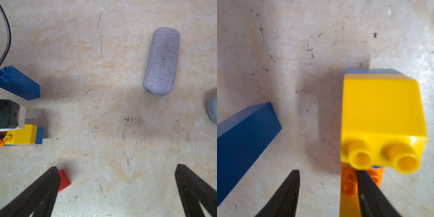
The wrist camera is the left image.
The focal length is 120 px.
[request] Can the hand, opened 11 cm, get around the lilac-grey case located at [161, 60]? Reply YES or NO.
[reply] YES
